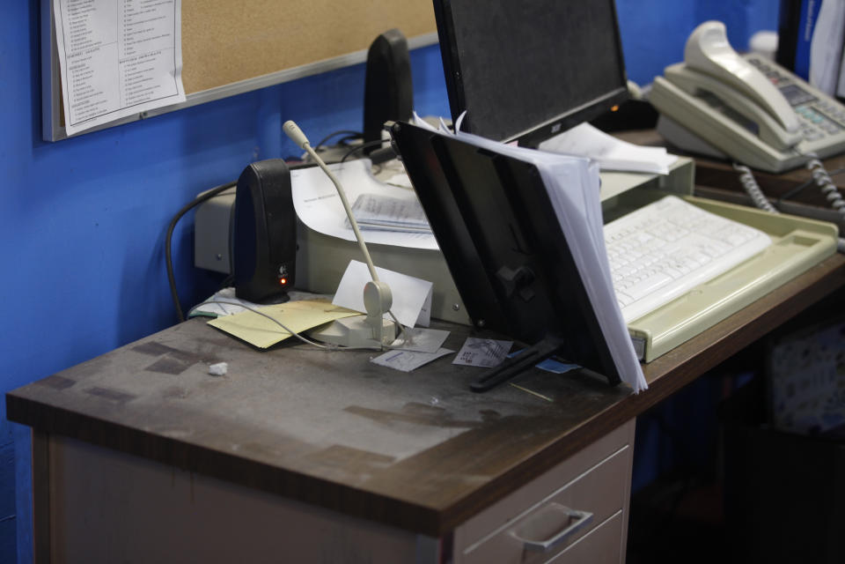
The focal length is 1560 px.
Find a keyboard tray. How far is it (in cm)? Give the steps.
Position in the image: (737, 280)
Endpoints: (635, 349), (825, 222)
Span in the image = √((825 - 635)² + (349 - 222)²) = 229 px
Real span ≈ 29.0 cm
Depth = focal length × real span / span in the image = 1560 × 29.0 / 229 = 197.6 cm
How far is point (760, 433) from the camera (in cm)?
246.6
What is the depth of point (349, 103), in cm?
231.8
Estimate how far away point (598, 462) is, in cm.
170.0
